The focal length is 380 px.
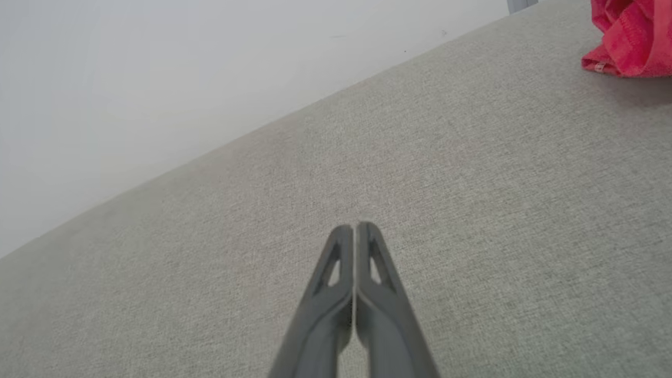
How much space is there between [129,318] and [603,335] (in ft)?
0.94

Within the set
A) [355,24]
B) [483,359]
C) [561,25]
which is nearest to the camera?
[483,359]

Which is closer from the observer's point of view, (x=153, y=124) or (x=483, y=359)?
(x=483, y=359)

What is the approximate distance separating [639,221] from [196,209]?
1.058 feet

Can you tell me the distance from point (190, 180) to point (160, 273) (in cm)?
14.2

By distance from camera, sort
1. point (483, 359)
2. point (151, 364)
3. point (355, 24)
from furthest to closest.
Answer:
point (355, 24), point (151, 364), point (483, 359)

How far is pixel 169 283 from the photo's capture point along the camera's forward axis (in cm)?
28.1

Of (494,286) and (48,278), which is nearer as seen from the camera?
(494,286)

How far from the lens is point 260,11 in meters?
0.58

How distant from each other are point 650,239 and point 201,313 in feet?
0.81

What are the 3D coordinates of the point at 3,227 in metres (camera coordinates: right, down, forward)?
(-0.664, 0.076, 0.755)

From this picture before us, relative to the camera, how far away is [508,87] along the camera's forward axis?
0.29 m

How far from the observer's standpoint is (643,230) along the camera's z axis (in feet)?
0.53

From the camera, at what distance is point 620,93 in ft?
0.76

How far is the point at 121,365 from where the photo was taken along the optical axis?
243 mm

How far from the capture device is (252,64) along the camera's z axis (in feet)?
2.03

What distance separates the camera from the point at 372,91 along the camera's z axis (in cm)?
40.0

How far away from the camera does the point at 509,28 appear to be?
0.39 m

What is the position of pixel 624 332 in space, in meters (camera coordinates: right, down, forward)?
(0.112, 0.056, 0.139)

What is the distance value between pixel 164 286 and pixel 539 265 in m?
0.25

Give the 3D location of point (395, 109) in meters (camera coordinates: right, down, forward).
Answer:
(0.052, -0.070, 0.334)

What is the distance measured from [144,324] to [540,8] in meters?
0.47

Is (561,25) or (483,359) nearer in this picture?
(483,359)
